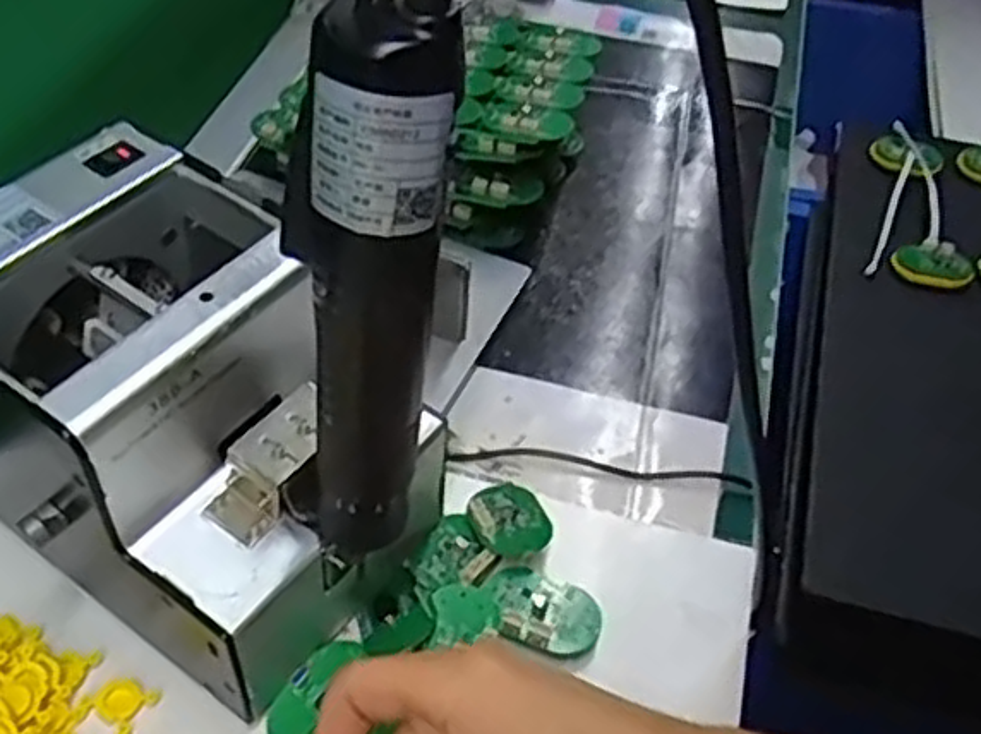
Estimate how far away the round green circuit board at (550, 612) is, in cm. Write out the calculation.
Edges: (483, 586), (601, 630)
Real size ≈ 5.5 cm
Size in pixels = √((601 − 483)² + (630 − 586)²) = 126 px
Focal length ≈ 1020 px
Depth = focal length × real size ÷ size in pixels = 1020 × 5.5 ÷ 126 = 44.5 cm
